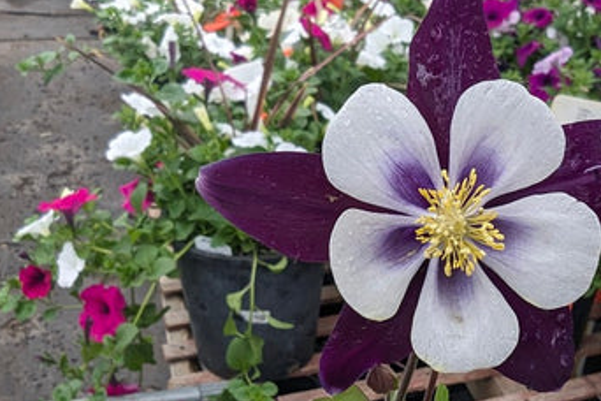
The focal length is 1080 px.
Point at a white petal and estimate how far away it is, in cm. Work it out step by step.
Location: (382, 150)
Endpoints: (350, 97), (419, 213)
Apparent size = sqrt((419 - 350)^2 + (213 - 97)^2) = 135 px
Actual size ≈ 2.5 cm
Depth = focal length * actual size / apparent size = 1080 * 2.5 / 135 = 20.0 cm
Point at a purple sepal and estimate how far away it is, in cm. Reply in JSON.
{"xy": [450, 53], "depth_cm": 20.6}
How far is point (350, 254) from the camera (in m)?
0.196
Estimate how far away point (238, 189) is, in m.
0.201
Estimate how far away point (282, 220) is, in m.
0.202
